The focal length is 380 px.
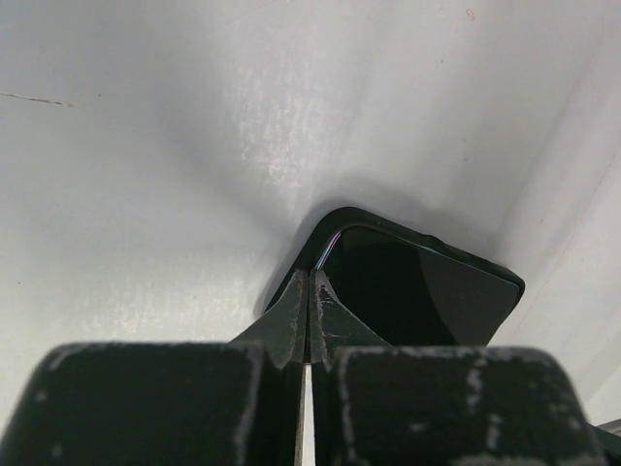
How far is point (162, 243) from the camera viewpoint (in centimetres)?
13.4

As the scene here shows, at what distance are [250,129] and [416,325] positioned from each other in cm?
13.3

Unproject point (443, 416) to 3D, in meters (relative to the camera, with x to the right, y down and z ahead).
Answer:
(0.011, 0.015, 0.031)

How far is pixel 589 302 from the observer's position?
29.5 cm

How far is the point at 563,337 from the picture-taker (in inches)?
12.22

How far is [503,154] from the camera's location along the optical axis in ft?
0.572

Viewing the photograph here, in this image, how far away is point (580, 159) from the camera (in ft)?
0.648

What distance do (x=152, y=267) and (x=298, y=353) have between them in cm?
8.5

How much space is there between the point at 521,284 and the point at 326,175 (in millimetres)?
147

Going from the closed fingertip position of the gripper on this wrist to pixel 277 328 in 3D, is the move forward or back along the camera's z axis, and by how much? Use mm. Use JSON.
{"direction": "back", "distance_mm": 60}

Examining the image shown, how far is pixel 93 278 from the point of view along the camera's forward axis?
13.1 cm

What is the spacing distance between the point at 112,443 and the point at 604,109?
0.770ft

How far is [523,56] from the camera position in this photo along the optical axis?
150mm

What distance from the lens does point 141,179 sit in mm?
120

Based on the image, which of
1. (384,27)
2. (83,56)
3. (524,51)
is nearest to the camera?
(83,56)

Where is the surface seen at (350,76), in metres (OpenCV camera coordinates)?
(0.012, -0.054, 0.128)

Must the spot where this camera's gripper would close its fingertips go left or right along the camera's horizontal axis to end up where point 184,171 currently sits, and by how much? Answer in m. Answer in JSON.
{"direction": "left", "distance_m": 0.040}

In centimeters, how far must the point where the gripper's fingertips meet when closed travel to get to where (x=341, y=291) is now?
2.1

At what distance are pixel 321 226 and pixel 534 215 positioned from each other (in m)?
0.131

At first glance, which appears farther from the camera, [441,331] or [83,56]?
[441,331]

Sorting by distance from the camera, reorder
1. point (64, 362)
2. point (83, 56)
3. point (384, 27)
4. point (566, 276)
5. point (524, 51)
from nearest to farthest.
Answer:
1. point (64, 362)
2. point (83, 56)
3. point (384, 27)
4. point (524, 51)
5. point (566, 276)

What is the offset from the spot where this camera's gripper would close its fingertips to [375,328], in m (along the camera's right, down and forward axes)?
(0.032, 0.027, 0.035)

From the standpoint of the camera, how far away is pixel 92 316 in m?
0.139

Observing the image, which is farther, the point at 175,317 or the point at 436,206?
the point at 436,206

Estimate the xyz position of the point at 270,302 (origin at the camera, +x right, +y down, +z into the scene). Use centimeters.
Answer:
(-1.9, 2.9, 16.7)

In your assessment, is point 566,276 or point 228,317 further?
point 566,276

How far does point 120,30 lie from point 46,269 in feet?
0.258
